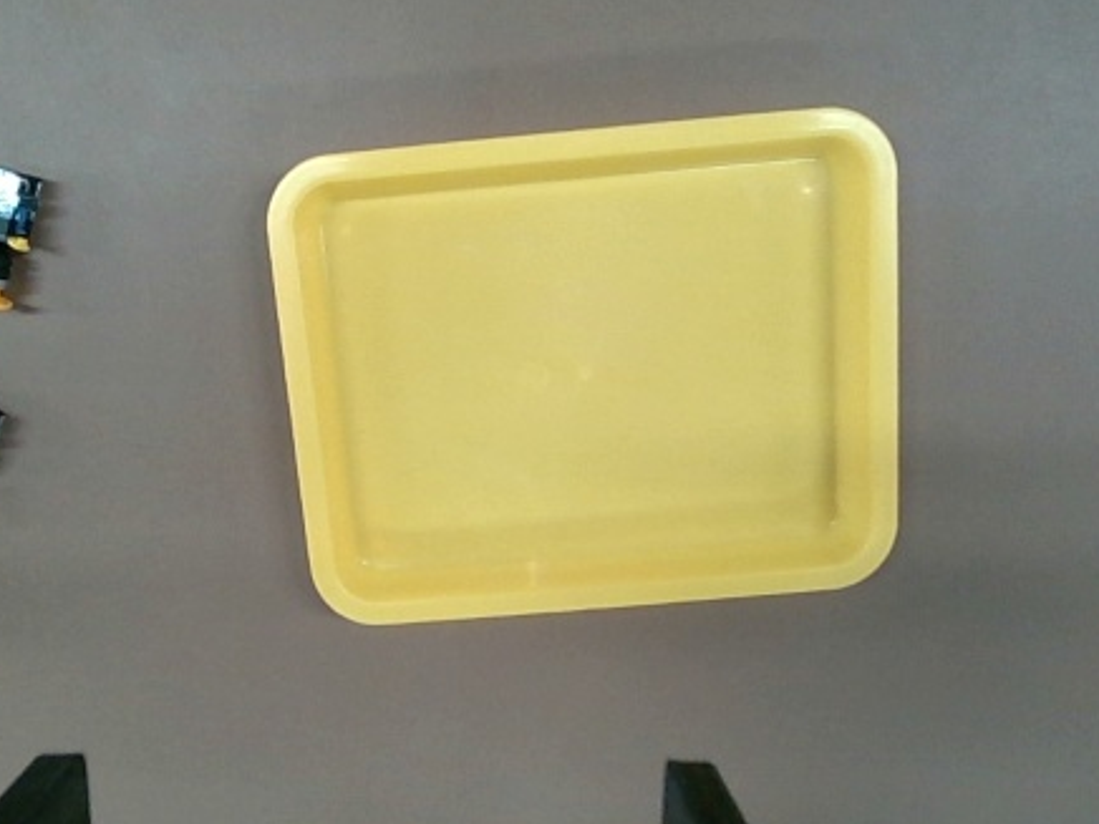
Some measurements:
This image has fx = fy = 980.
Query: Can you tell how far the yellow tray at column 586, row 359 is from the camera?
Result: About 560 millimetres
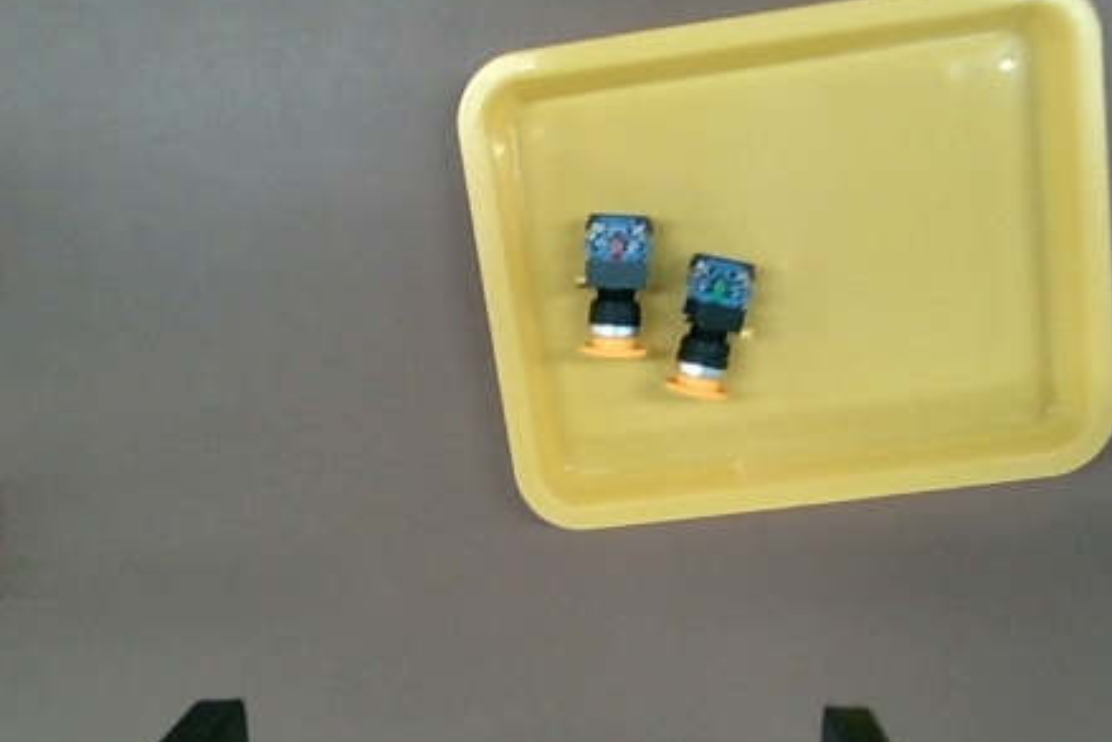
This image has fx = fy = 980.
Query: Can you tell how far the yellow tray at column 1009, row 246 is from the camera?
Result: About 543 millimetres
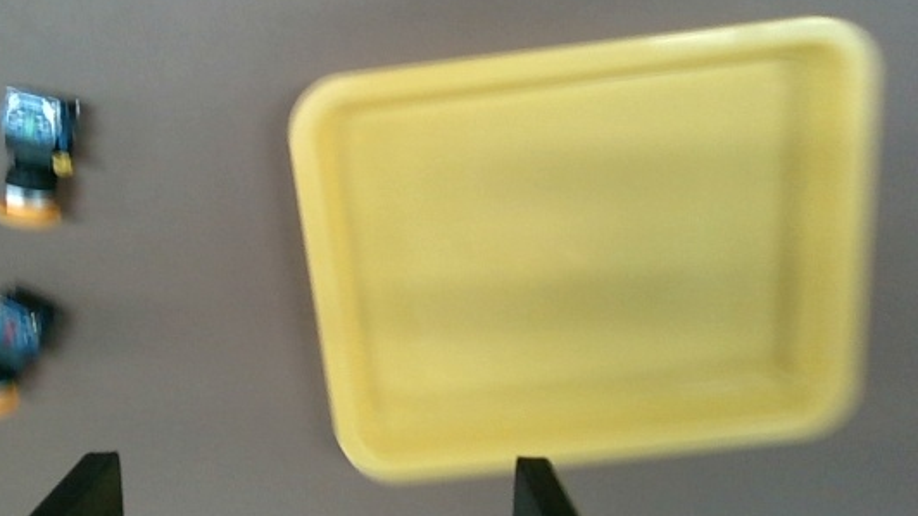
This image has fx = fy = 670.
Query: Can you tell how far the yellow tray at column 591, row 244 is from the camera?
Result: About 430 millimetres
